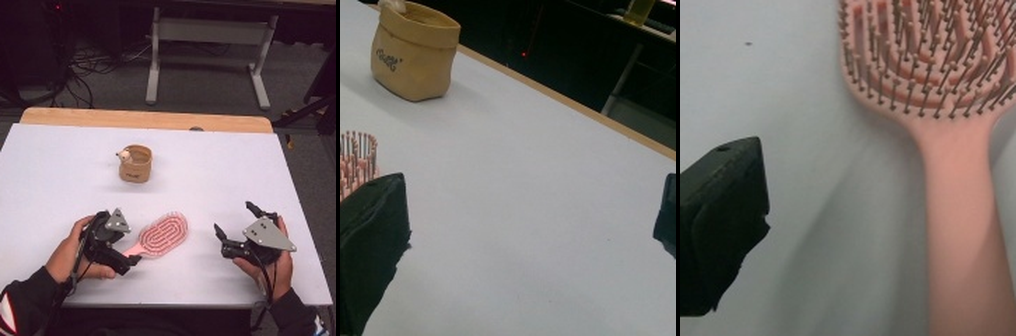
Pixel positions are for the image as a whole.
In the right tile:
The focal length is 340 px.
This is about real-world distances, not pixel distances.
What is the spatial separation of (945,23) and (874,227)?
0.260ft

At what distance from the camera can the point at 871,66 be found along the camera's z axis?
4.84 inches

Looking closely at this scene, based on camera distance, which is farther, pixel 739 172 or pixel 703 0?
pixel 703 0

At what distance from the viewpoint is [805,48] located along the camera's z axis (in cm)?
14.3

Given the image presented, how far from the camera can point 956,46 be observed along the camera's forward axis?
0.120 meters

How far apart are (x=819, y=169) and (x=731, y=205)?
50 mm

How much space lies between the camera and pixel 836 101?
0.135 metres

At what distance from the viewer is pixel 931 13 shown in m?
0.124

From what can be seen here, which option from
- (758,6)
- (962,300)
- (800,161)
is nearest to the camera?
(962,300)

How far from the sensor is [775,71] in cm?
14.1

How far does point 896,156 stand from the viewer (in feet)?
0.414

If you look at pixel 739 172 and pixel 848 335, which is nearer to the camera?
pixel 739 172

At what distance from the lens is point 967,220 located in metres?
0.089

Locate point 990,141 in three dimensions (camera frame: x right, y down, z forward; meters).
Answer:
(0.054, -0.010, 0.125)

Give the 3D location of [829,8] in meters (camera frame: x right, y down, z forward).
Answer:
(-0.008, -0.069, 0.148)

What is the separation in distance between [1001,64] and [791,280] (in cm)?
10.5

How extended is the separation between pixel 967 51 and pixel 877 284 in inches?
3.46
